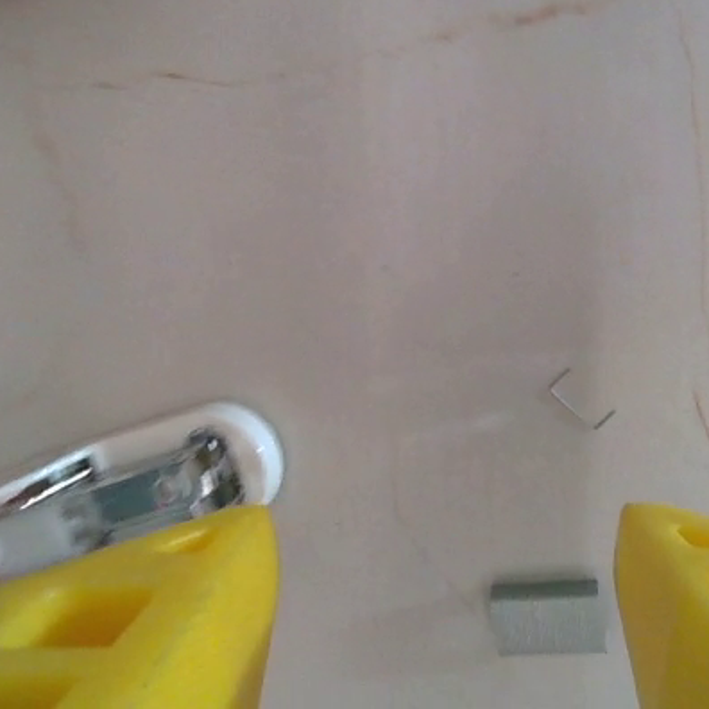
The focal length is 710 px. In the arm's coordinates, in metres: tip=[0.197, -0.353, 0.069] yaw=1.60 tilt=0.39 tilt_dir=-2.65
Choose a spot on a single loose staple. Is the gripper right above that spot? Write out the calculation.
Single loose staple: at (580, 400)
Where the gripper would land: (491, 422)
Offset right in the picture ≈ 0.017 m
Offset up in the picture ≈ 0.006 m
Picture right, in the arm's axes = (cos(yaw), sin(yaw)) = (cos(1.60), sin(1.60)) = (-0.029, 1.000)
Picture up, in the arm's axes = (-sin(yaw), cos(yaw)) = (-1.000, -0.029)
Move = offset right × picture right + offset up × picture up = 0.017 × (-0.029, 1.000) + 0.006 × (-1.000, -0.029) = (-0.006, 0.017) m
Goal = tip + move = (0.197, -0.353) + (-0.006, 0.017) = (0.191, -0.336) m
Length of the move = √((-0.006)² + 0.017²) = 0.018 m
Lined up (within 0.02 m)? 0.018 < 0.02, so yes
